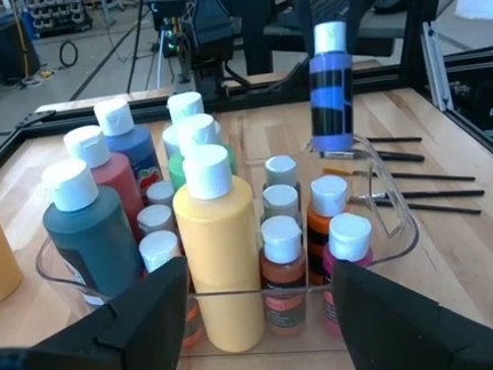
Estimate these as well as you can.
[request] Which is horizontally closer to the right edge of the image, the tall yellow bottle @ (x=212, y=201) or the small purple bottle @ (x=331, y=62)?
A. the tall yellow bottle
B. the small purple bottle
[reply] B
[request] If you convert top-origin pixel y to y-up coordinates using y' = height - y, which has the smaller y', the tall yellow bottle @ (x=212, y=201) or the small purple bottle @ (x=331, y=62)?
A. the tall yellow bottle
B. the small purple bottle
[reply] A
[request] From the camera's view, is the claim 'the tall yellow bottle @ (x=212, y=201) is not left of the small purple bottle @ (x=331, y=62)' mistaken?
A. yes
B. no
[reply] A
[request] Viewing this photo on a small screen that starts at the top and scrolls down, which of the tall yellow bottle @ (x=212, y=201) or the small purple bottle @ (x=331, y=62) comes into view first?
A. the tall yellow bottle
B. the small purple bottle
[reply] B
